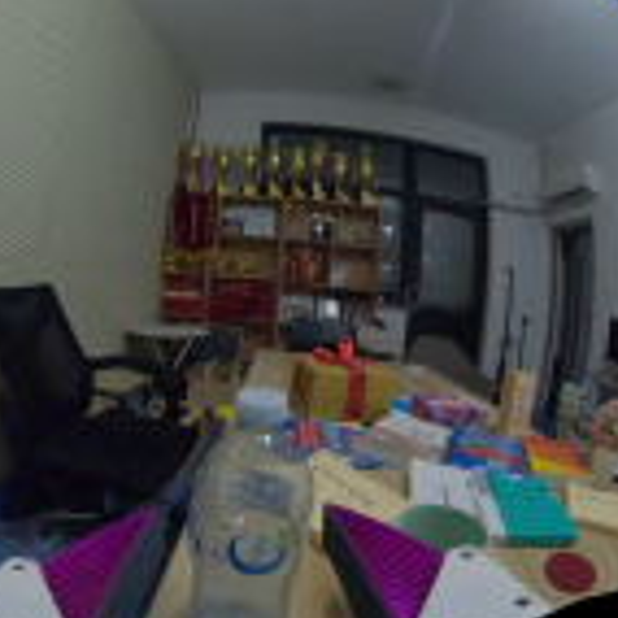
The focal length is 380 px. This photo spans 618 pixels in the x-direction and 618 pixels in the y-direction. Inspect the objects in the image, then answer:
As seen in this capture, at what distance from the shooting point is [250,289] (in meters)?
3.290

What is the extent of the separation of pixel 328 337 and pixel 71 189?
5.979 ft

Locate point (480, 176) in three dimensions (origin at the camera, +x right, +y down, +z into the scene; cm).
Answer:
(190.8, -148.4, 364.6)

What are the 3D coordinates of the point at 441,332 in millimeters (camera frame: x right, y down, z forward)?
(1354, 203, 3694)

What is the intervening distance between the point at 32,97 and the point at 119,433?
1544 mm

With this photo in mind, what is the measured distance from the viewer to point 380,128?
351.6cm

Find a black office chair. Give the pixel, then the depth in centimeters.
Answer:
(63, 393), 115.1 centimeters

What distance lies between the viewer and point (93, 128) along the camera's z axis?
173.6 centimetres

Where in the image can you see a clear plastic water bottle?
(245, 546)

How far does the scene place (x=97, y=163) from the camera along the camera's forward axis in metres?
1.873

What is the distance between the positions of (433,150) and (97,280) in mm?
3370

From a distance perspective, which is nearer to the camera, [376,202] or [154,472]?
[154,472]

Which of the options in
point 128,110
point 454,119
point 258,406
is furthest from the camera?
point 454,119

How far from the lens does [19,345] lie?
39.65 inches

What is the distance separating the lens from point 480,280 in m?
3.696

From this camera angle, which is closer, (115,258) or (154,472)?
(154,472)

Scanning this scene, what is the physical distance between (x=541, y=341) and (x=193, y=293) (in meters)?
3.752

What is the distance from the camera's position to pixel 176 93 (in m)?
2.889

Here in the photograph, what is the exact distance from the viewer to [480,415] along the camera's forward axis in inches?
36.11
